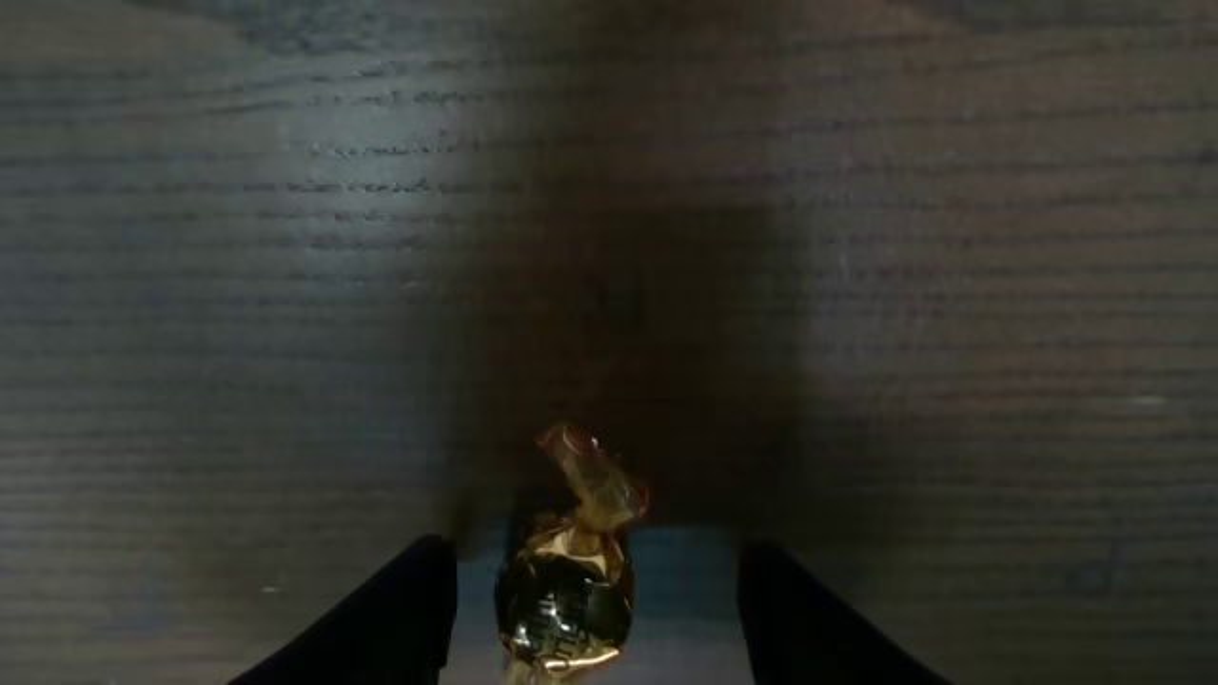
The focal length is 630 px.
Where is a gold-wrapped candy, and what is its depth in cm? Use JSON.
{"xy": [573, 611], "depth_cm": 8.3}
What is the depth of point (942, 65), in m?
0.081
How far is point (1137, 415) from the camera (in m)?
0.096
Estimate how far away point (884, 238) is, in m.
0.087
